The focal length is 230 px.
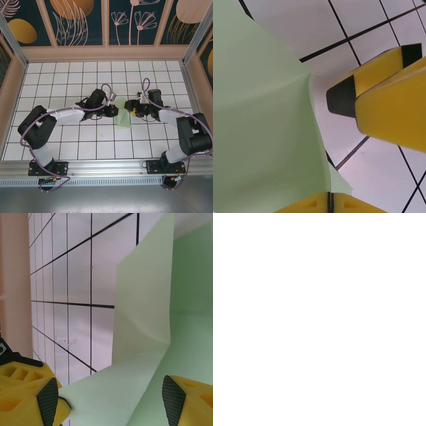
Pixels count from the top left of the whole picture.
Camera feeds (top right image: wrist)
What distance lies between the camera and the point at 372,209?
0.239ft

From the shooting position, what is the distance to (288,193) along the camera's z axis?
0.567ft

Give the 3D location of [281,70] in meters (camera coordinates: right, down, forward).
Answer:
(-0.031, -0.030, 0.195)

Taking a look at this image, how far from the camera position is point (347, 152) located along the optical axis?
22.1 centimetres

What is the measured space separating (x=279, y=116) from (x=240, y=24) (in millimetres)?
76

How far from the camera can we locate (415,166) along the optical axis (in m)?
0.289

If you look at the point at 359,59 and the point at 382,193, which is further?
the point at 359,59

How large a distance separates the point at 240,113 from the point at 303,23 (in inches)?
4.24

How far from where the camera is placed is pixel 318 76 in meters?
0.219

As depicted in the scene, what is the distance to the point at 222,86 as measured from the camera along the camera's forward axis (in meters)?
0.162

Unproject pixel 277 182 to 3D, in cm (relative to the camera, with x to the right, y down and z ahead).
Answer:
(-3.1, 5.7, 17.0)

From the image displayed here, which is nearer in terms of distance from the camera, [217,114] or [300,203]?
[300,203]

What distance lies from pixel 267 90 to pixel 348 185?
114 mm

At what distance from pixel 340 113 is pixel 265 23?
0.103m

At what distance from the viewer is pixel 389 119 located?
0.273 ft

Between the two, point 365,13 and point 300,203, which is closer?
point 300,203

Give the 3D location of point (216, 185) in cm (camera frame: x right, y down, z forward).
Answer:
(-6.5, 5.1, 14.6)

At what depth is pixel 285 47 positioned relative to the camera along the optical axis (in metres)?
0.202

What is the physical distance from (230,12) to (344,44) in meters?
0.118

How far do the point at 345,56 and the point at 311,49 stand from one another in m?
0.045

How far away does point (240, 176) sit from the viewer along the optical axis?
156 millimetres

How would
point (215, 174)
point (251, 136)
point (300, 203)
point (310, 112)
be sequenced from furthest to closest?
point (310, 112) → point (251, 136) → point (215, 174) → point (300, 203)

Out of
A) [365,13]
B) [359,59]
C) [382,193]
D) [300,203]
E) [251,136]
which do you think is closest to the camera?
[300,203]
